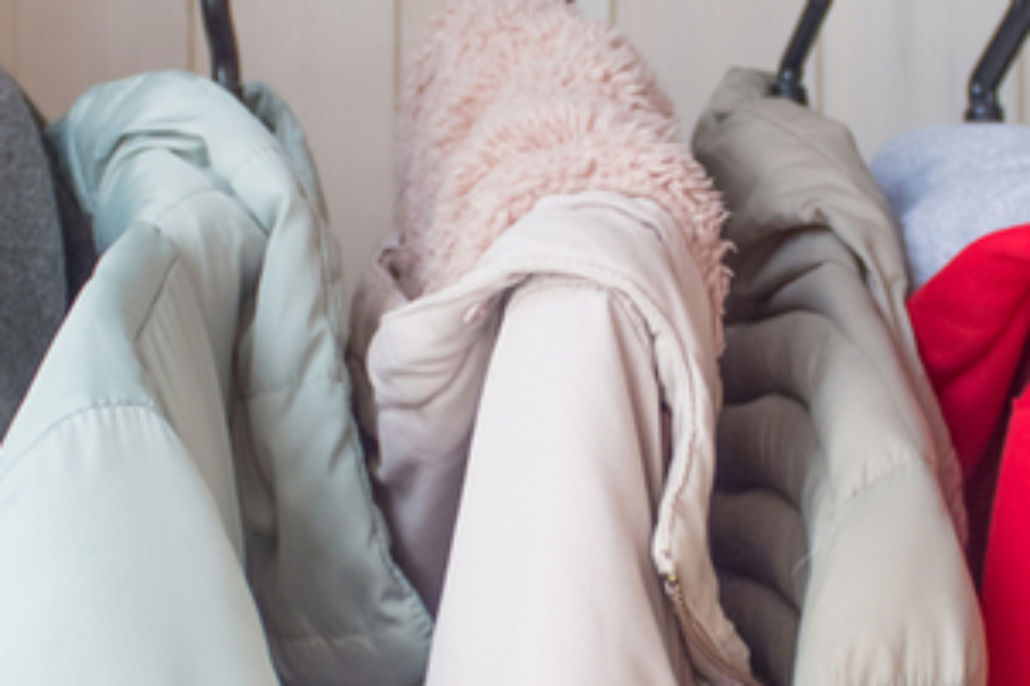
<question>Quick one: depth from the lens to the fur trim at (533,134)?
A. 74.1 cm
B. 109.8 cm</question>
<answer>A</answer>
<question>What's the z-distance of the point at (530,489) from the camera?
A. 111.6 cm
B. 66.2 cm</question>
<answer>B</answer>
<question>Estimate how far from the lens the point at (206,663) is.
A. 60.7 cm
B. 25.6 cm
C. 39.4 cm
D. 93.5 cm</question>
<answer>A</answer>
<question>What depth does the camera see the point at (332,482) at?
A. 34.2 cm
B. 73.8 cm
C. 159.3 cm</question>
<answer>B</answer>
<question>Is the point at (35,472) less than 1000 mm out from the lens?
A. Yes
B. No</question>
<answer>A</answer>
